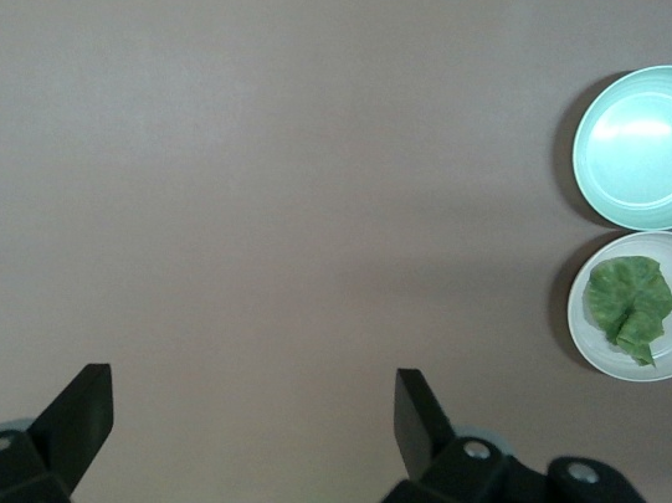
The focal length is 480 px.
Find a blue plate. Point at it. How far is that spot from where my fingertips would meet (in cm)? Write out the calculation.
Where the fingertips would meet: at (254, 392), depth: about 16.4 cm
Blue plate: at (626, 135), depth: about 58.6 cm
Ahead = object depth - fingertip depth = 58.6 - 16.4 = 42.2 cm
Right of the fingertips: about 43.1 cm
Down from the fingertips: about -15.4 cm
Total distance = sqrt(ahead^2 + right^2 + down^2) = sqrt(42.2^2 + 43.1^2 + (-15.4)^2) = 62.3 cm
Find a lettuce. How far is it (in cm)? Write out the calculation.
Location: (630, 298)
Opposite edges: (613, 343), (644, 258)
Apparent size = sqrt((644 - 613)^2 + (343 - 258)^2) = 90 px
Physical size: about 11.6 cm
Distance = focal length * physical size / apparent size = 480 * 11.6 / 90 = 61.9 cm
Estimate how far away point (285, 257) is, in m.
0.64
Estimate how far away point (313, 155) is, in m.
0.62
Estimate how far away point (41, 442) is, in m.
0.11
